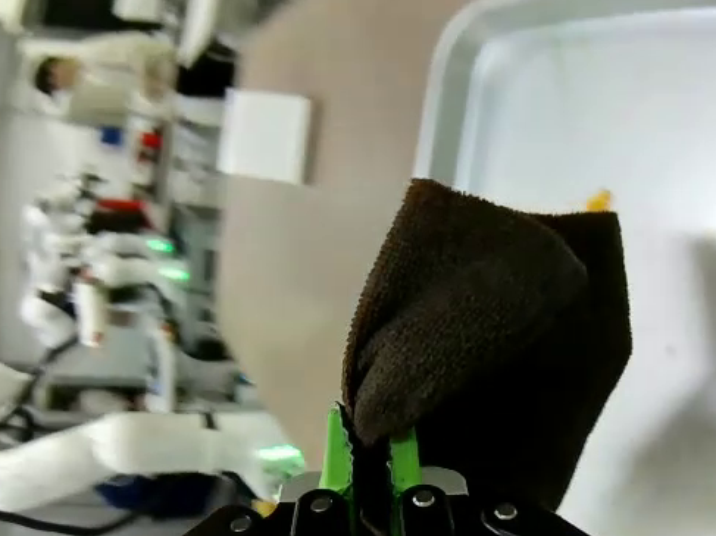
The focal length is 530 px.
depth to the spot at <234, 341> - 37.7 in
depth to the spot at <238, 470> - 37.4 in
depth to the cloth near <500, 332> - 5.0 in
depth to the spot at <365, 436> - 4.9 in
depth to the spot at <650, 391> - 9.0 in
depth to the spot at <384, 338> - 5.3 in
